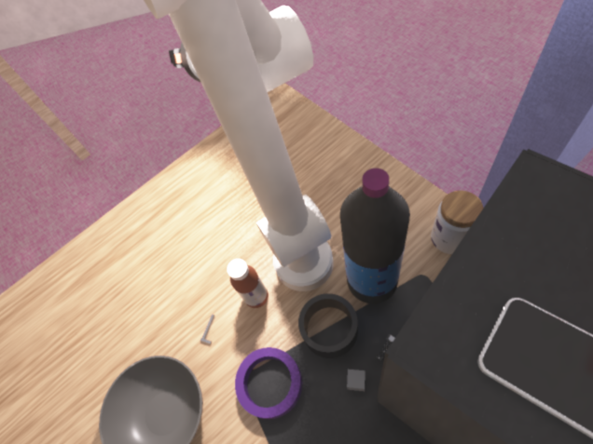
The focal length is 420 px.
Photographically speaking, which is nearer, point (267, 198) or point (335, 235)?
point (267, 198)

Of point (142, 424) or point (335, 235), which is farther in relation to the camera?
point (335, 235)

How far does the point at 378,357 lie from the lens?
66.5 cm

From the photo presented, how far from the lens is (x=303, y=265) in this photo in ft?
2.304

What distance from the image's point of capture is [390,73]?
2249 millimetres

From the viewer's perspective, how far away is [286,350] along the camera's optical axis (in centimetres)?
70.4

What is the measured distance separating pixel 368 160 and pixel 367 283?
0.319 m

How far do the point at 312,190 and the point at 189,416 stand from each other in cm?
46.1

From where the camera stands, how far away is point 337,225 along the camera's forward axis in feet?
2.635

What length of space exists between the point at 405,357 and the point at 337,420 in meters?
0.347

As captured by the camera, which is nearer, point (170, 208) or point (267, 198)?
point (267, 198)

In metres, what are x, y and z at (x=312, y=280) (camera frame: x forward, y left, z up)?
(0.720, -0.028, -0.100)

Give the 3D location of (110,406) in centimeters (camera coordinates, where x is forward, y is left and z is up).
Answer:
(66.0, 29.1, -28.9)

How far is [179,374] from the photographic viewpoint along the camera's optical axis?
69.0cm

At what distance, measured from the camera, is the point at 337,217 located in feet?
2.664

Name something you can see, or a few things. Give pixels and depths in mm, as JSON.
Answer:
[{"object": "block", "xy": [355, 380], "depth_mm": 640}, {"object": "bowl", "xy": [152, 404], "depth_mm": 689}, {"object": "bottle", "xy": [374, 237], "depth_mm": 511}]

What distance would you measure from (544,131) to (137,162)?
6.010 ft

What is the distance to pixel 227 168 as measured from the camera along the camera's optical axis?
907 mm
